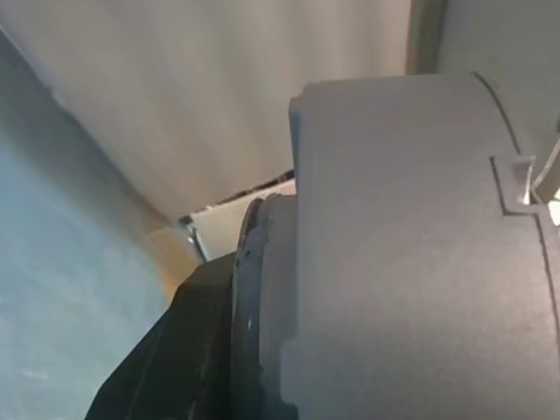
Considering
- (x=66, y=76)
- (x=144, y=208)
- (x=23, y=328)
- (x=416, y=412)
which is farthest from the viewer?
(x=144, y=208)

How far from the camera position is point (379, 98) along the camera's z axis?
7.9 centimetres

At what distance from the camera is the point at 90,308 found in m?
0.454

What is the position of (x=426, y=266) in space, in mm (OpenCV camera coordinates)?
(17, 7, 63)

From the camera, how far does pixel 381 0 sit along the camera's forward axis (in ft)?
2.367

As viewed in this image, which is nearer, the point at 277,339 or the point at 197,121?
the point at 277,339

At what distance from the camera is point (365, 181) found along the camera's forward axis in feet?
0.229

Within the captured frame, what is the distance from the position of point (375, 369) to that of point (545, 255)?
2.4 centimetres

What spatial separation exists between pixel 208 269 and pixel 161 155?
799 millimetres

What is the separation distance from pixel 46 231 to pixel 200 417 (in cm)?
41.9

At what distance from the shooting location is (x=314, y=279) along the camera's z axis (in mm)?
63

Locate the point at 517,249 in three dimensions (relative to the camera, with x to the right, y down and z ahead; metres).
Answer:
(0.028, 0.005, 0.063)

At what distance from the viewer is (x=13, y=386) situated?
298mm

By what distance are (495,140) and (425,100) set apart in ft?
0.038

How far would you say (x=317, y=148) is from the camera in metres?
0.073

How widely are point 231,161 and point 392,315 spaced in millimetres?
861

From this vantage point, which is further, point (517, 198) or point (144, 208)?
point (144, 208)

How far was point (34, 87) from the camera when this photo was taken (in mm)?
622

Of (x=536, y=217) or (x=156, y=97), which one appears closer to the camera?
(x=536, y=217)

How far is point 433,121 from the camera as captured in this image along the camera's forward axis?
0.075 meters

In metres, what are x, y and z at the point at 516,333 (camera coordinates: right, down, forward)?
(0.026, 0.014, 0.060)

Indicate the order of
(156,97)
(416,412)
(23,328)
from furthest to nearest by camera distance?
1. (156,97)
2. (23,328)
3. (416,412)

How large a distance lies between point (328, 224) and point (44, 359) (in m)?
0.324
